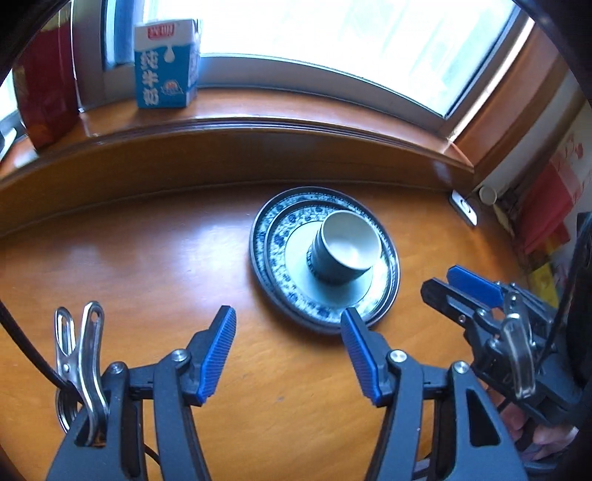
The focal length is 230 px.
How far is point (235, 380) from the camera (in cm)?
16.5
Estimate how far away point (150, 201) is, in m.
0.21
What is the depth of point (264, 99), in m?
0.22
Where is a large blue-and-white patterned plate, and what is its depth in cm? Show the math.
Position in the image: (295, 214)
Edge pixels: (267, 202), (381, 316)
Size in pixels = sqrt((381 - 267)^2 + (316 - 202)^2) = 161 px
Actual size: about 16.3 cm
Distance from the camera = focal length * actual size / size in pixels = 230 * 16.3 / 161 = 23.3 cm
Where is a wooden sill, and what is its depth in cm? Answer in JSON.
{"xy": [221, 107], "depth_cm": 18.7}
